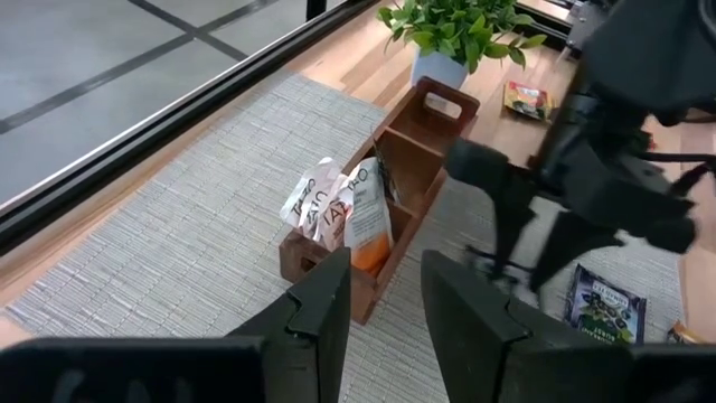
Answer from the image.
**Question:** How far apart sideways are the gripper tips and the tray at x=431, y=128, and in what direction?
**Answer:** Right 7.0 cm

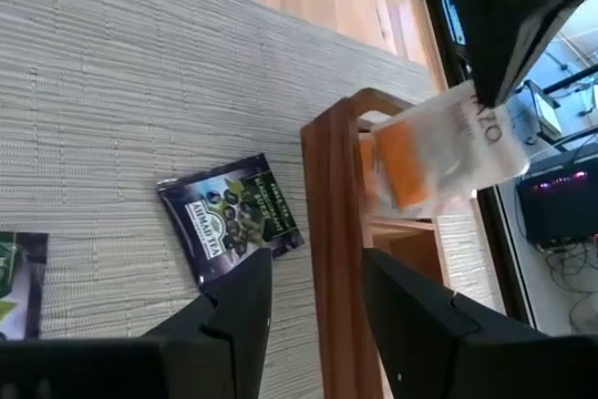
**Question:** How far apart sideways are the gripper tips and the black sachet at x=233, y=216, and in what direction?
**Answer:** Left 4.5 cm

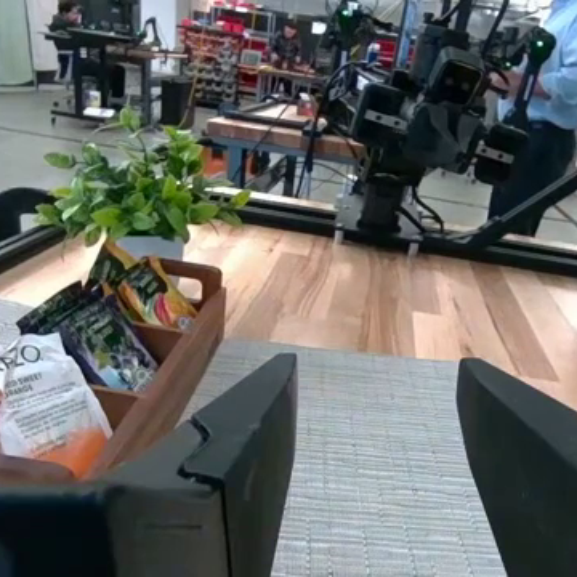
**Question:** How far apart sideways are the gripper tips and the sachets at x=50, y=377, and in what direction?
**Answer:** Left 15.7 cm

